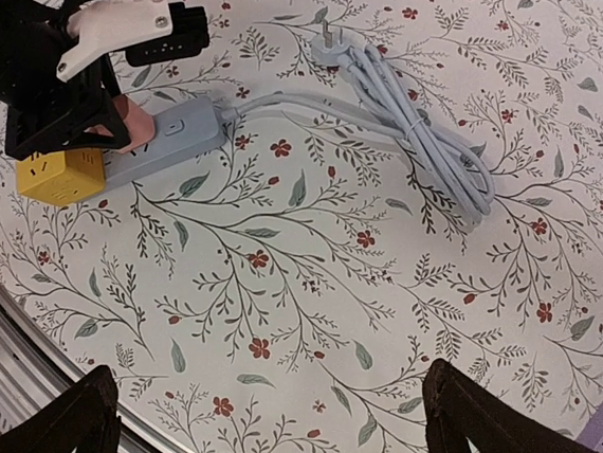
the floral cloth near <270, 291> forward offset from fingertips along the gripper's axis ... 17cm.
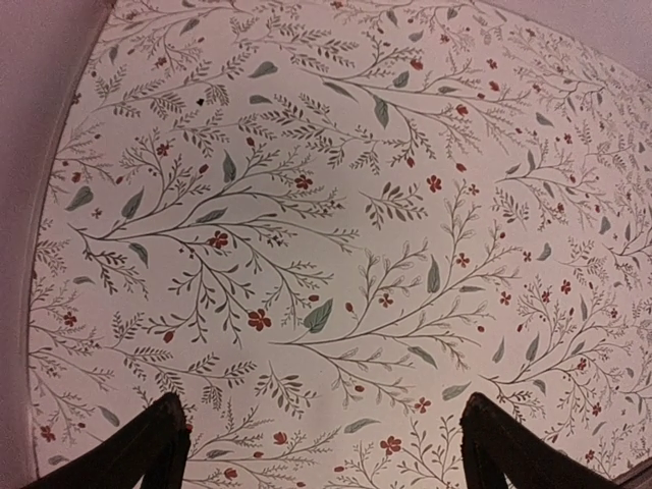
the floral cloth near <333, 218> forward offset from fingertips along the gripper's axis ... 22cm.
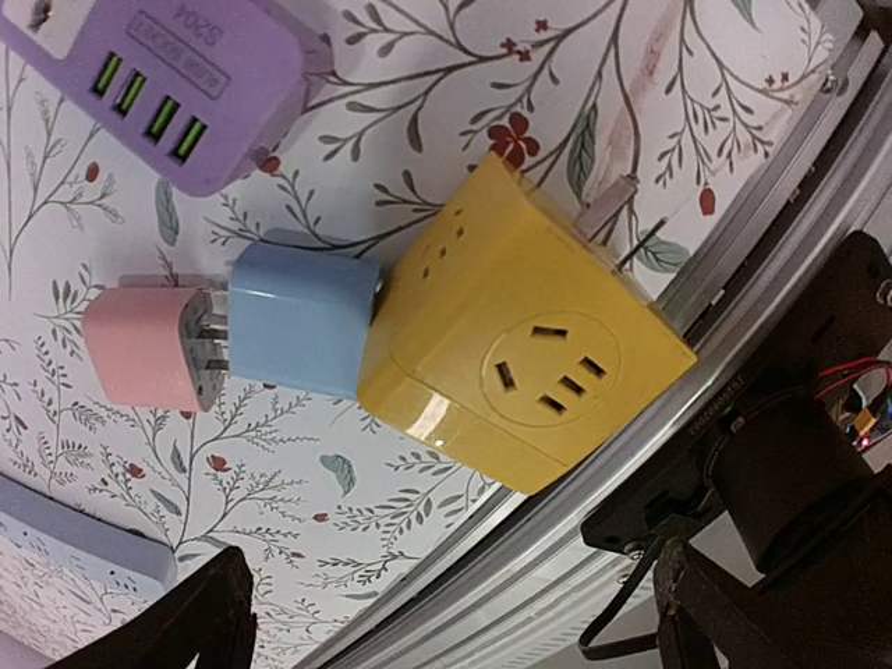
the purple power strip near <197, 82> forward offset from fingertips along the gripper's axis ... 4cm.
